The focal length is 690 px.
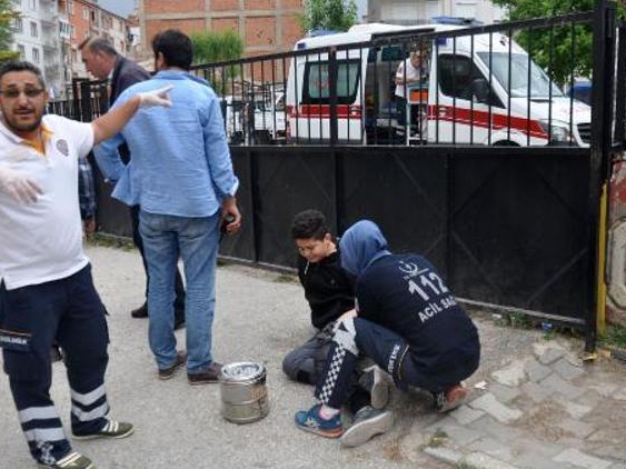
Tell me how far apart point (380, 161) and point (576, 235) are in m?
1.69

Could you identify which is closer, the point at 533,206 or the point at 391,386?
the point at 391,386

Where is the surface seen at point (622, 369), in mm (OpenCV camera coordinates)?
(1841, 805, 4037)

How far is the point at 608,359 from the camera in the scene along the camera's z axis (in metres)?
4.14

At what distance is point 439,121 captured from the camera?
18.6 feet

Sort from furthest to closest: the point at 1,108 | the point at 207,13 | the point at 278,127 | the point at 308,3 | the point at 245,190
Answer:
the point at 207,13
the point at 308,3
the point at 278,127
the point at 245,190
the point at 1,108

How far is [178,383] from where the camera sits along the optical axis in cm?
411

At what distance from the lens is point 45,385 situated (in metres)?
3.04

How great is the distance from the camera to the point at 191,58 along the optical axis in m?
3.92

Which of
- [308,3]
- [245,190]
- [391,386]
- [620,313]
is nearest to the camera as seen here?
[391,386]

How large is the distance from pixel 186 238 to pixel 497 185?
2.15m

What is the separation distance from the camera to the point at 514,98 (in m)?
7.89

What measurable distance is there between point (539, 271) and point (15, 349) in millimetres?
3203

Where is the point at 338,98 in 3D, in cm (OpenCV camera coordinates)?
(21, -114, 575)

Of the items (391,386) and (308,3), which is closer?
(391,386)

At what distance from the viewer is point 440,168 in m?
4.97

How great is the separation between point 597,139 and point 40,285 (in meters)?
3.14

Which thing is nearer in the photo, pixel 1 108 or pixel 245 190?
pixel 1 108

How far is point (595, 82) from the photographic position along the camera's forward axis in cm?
397

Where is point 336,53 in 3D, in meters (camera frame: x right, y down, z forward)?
(0.20, -1.50, 5.73)

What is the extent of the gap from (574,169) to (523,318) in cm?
108

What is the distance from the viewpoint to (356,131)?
6138 millimetres

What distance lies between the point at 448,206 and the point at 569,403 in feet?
5.73
